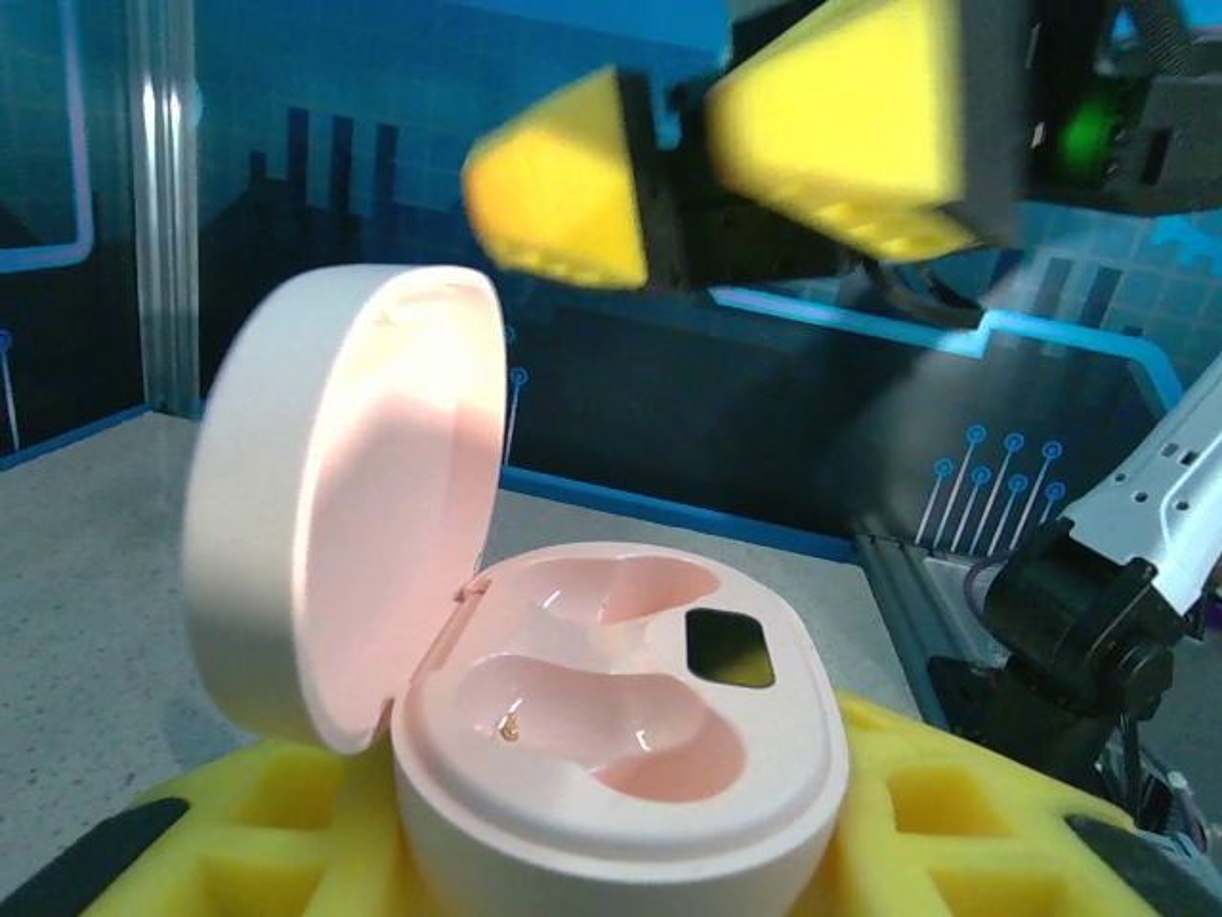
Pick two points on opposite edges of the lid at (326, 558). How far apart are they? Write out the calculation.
Actual span ≈ 3.6 cm
Edges: (289, 738), (389, 265)
Apparent span = √((389 − 289)² + (738 − 265)²) = 483 px
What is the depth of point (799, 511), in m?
0.76
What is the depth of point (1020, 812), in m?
0.06
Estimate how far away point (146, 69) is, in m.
0.65
